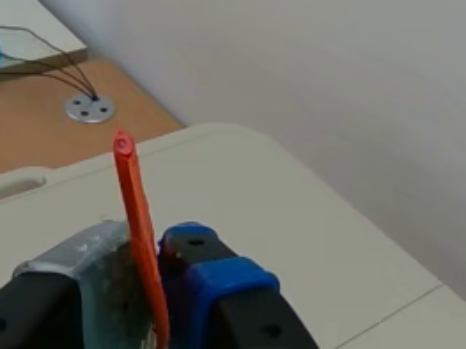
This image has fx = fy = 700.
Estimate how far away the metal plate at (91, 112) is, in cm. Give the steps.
True size ~ 7.7 cm
Opposite edges: (64, 108), (116, 108)
Apparent size = 116 - 64 = 52 px
Distance from the camera = focal length * true size / apparent size = 700 * 7.7 / 52 = 103.7 cm
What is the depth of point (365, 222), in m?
0.62
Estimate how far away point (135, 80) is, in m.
1.11
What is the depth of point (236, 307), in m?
0.10
